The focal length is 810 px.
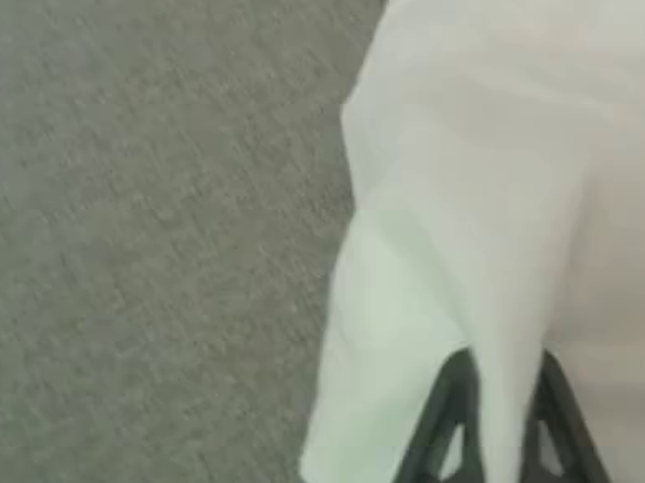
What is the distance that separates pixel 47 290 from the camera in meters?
0.186

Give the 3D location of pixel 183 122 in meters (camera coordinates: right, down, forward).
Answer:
(-0.032, -0.028, 0.210)

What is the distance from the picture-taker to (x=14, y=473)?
0.163 m

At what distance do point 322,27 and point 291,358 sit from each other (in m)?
0.098

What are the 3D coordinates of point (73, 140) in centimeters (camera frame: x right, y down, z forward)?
(-5.7, -2.4, 21.4)

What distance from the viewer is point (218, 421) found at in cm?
15.9

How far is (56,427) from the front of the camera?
166mm

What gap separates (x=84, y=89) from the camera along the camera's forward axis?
225 mm

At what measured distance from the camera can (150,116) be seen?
0.214m

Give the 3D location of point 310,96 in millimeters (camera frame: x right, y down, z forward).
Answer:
(-2, -35, 207)

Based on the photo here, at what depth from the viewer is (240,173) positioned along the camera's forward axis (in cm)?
19.6

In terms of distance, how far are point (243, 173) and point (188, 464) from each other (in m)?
0.068

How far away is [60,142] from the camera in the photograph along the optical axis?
0.214 metres

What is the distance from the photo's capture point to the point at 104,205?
0.650 ft
